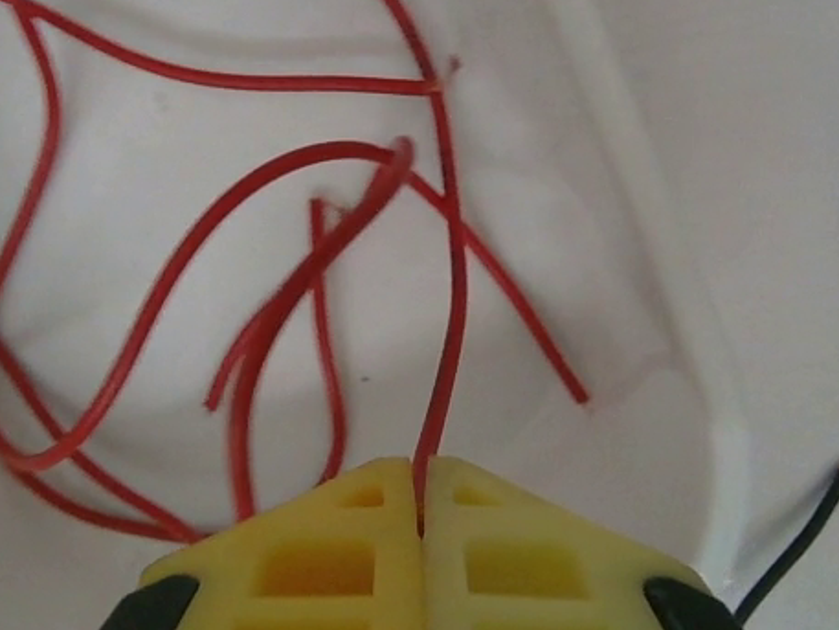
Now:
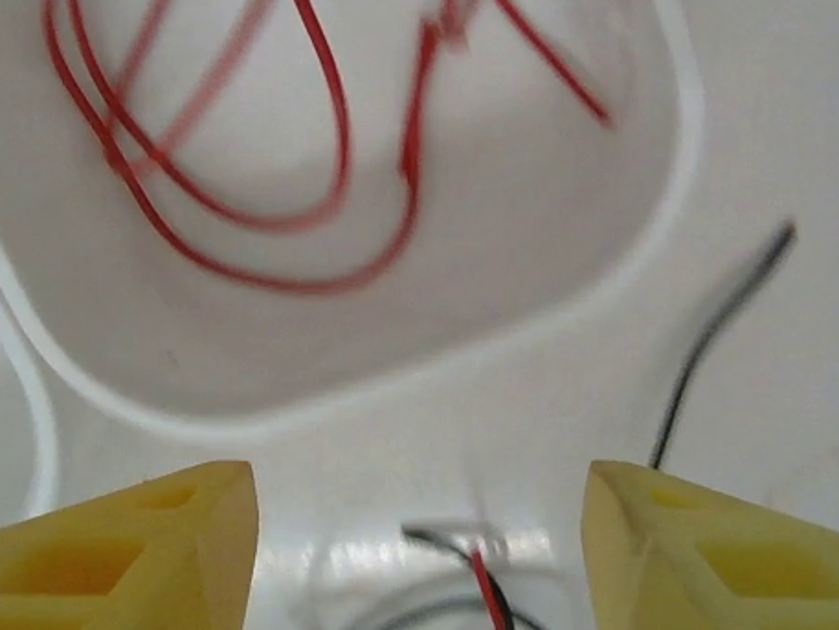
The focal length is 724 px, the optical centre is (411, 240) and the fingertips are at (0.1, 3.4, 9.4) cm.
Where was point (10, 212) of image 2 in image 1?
out of view
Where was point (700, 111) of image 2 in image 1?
[744, 450]
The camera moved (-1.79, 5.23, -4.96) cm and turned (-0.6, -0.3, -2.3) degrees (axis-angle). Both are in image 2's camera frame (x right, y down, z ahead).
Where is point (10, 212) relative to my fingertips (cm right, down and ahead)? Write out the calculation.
Same point in image 1: out of view, so can't triangulate
Estimated depth ≈ 17.2 cm
Right of the camera = (x − centre x) × depth / focal length = (10 − 411) × 17.2 / 724 = -9.5 cm
Down from the camera = (y − centre y) × depth / focal length = (212 − 240) × 17.2 / 724 = -0.7 cm
From the fingertips = (right, down, depth) − fingertips = (-9.5, -0.7, 17.2) − (0.1, 3.4, 9.4) = (-9.6, -4.1, 7.8) cm
Between the fingers? no
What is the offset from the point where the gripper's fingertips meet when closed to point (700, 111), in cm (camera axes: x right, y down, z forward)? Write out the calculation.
Same point in image 1: (744, 450)
Lens distortion: small
Without the rotation = (744, 450) rotated by (0.6, 0.3, 2.3) degrees = (739, 456)
Parallax in y = 456 − 111 = 345 px
Pixels from centre = 456 − 240 = 216 px
Depth = (focal length × move down − pixels from centre × move ahead) / parallax = (724 × 5.23 − 216 × (-4.96)) / 345 = (3786.52 − (-1071.36)) / 345 = 4857.88 / 345 = 14.1 cm
Right of the camera = (x − centre x) × depth / focal length = (700 − 411) × 14.1 / 724 = 5.6 cm
Down from the camera = (y − centre y) × depth / focal length = (111 − 240) × 14.1 / 724 = -2.5 cm
From the fingertips = (right, down, depth) − fingertips = (5.6, -2.5, 14.1) − (0.1, 3.4, 9.4) = (5.5, -5.9, 4.7) cm
Between the fingers? no
